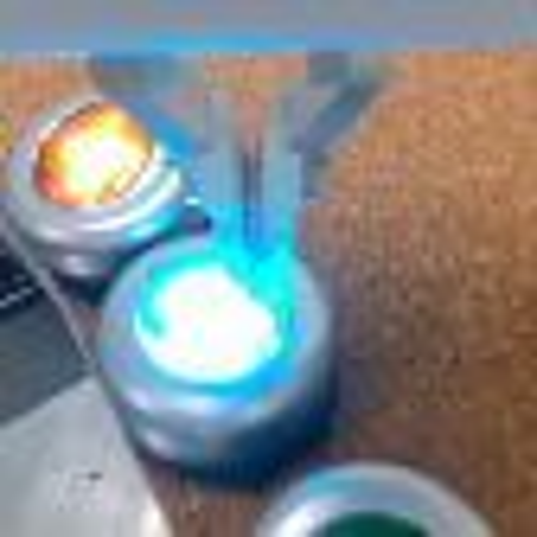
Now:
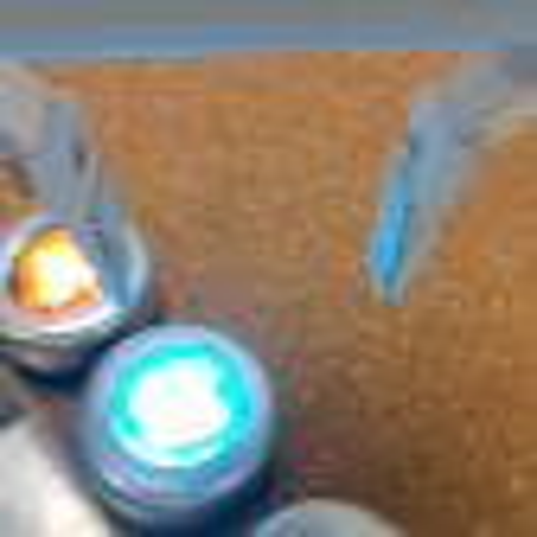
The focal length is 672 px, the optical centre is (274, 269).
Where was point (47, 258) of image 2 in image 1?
[81, 144]
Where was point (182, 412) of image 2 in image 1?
[208, 333]
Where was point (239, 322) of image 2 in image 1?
[311, 240]
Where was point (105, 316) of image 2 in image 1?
[139, 216]
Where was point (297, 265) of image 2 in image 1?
[390, 174]
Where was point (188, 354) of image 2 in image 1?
[225, 264]
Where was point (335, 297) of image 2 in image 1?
[435, 215]
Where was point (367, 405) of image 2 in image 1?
[463, 351]
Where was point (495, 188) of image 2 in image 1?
out of view
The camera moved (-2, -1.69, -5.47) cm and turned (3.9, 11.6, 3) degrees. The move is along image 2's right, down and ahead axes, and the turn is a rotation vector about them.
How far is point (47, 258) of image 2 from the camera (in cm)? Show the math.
In image 1: (81, 144)
Lens distortion: small
With the camera's turn undone = (81, 144) rotated by (-3.9, -11.6, -3) degrees = (-80, 197)
Shift in x = -80 - 47 = -127 px
Pixels from centre = -80 - 274 = -354 px
Depth = (focal length * move right - pixels from centre * move ahead) / shift = (672 * (-2) - (-354) * (-5.47)) / (-127) = (-1344 - 1936.38) / (-127) = -3280.38 / (-127) = 25.8 cm
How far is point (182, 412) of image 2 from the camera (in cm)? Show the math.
In image 1: (208, 333)
Lens distortion: small
With the camera's turn undone = (208, 333) rotated by (-3.9, -11.6, -3) degrees = (70, 391)
Shift in x = 70 - 182 = -112 px
Pixels from centre = 70 - 274 = -204 px
Depth = (focal length * move right - pixels from centre * move ahead) / shift = (672 * (-2) - (-204) * (-5.47)) / (-112) = (-1344 - 1115.88) / (-112) = -2459.88 / (-112) = 22.0 cm
